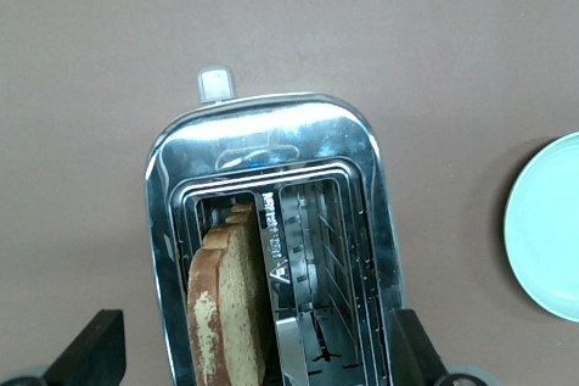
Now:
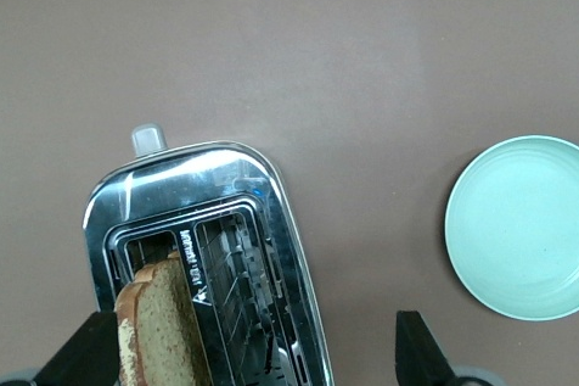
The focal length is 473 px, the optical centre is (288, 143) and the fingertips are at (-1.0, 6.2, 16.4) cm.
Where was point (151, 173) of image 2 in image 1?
[235, 121]
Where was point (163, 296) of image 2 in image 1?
[235, 267]
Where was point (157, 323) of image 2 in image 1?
[232, 298]
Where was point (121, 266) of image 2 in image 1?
[185, 227]
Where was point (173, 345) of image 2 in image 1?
[242, 324]
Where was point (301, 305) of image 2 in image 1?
[392, 290]
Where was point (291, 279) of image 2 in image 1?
[384, 260]
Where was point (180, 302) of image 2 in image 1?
[246, 275]
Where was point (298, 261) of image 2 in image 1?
[393, 240]
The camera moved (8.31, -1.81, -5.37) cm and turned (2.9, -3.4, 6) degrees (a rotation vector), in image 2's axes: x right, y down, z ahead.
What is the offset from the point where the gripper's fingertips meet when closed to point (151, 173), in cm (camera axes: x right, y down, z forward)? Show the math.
In image 1: (235, 121)
Lens distortion: small
With the camera's turn undone = (235, 121) rotated by (-2.9, 3.4, -6) degrees = (263, 149)
Disparity in x = 263 - 151 = 112 px
Pixels from centre = 263 - 288 = -25 px
Depth = (focal length * move right - pixels from centre * move ahead) / disparity = (473 * 8.31 - (-25) * (-5.37)) / 112 = (3930.63 - 134.25) / 112 = 3796.38 / 112 = 33.9 cm
Right of the camera = (x - centre x) * depth / focal length = (151 - 288) * 33.9 / 473 = -9.8 cm
Down from the camera = (y - centre y) * depth / focal length = (173 - 143) * 33.9 / 473 = 2.2 cm
Offset = (right, down, depth) - fingertips = (-9.8, 2.2, 33.9) - (-1.0, 6.2, 16.4) = (-8.8, -4.0, 17.5) cm
Would closing now pinch that exact spot? no
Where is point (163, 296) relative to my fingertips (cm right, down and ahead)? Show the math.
In image 1: (235, 267)
Lens distortion: small
With the camera's turn undone = (235, 267) rotated by (-2.9, 3.4, -6) degrees = (277, 296)
Disparity in x = 277 - 163 = 114 px
Pixels from centre = 277 - 288 = -11 px
Depth = (focal length * move right - pixels from centre * move ahead) / disparity = (473 * 8.31 - (-11) * (-5.37)) / 114 = (3930.63 - 59.07) / 114 = 3871.56 / 114 = 34.0 cm
Right of the camera = (x - centre x) * depth / focal length = (163 - 288) * 34.0 / 473 = -9.0 cm
Down from the camera = (y - centre y) * depth / focal length = (296 - 143) * 34.0 / 473 = 11.0 cm
Offset = (right, down, depth) - fingertips = (-9.0, 11.0, 34.0) - (-1.0, 6.2, 16.4) = (-8.0, 4.8, 17.6) cm
Would closing now pinch that exact spot? no
